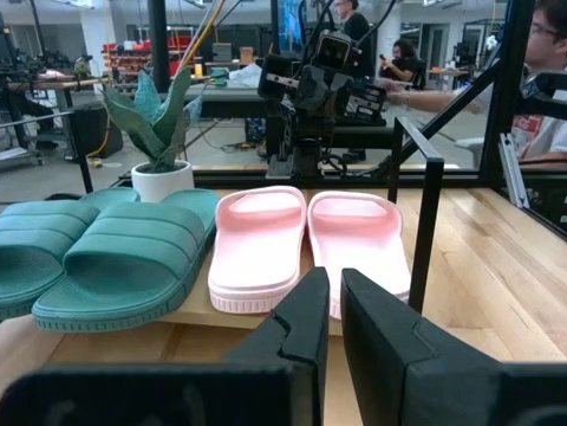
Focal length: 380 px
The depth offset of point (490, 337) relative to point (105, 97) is -19.8 centimeters.
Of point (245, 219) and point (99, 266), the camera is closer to point (99, 266).
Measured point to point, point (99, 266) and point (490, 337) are 37.0 centimeters apart.
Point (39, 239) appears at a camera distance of 34.2 centimeters.
